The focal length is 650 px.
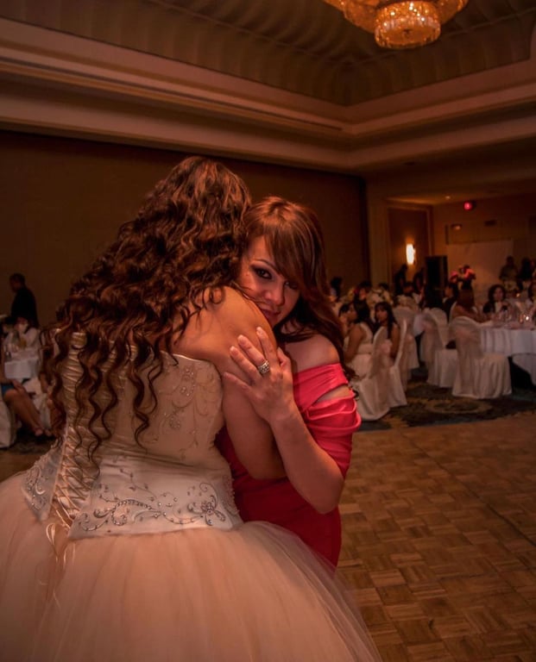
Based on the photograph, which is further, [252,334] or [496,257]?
[496,257]

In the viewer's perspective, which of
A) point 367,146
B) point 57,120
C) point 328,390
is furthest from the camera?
point 367,146

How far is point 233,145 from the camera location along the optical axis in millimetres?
9688

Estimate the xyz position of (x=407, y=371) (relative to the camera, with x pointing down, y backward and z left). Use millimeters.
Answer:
(432, -6953, -1504)

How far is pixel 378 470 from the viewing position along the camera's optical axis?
434cm

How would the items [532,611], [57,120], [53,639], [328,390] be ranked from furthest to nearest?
[57,120] → [532,611] → [328,390] → [53,639]

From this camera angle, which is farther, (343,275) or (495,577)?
(343,275)

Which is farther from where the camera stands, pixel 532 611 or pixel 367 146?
pixel 367 146

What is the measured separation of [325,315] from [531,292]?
837 cm

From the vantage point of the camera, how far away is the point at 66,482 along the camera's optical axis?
4.18 ft

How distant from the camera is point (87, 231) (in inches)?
354

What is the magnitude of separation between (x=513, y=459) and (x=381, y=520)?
1.42 metres

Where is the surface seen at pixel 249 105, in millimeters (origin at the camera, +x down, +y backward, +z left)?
(-3268, -9359, 275)

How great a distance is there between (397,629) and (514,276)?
12837mm

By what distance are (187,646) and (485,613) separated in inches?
72.0

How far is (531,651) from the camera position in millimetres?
2229

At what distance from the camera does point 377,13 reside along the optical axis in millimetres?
6309

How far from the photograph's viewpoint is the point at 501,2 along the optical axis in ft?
30.2

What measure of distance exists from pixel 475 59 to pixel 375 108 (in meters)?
1.86

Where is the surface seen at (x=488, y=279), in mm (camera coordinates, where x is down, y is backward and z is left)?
(-1342, -16891, -5773)

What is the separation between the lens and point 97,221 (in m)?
9.11

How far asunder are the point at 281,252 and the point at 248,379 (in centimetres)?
31

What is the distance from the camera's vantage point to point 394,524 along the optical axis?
3.39 metres
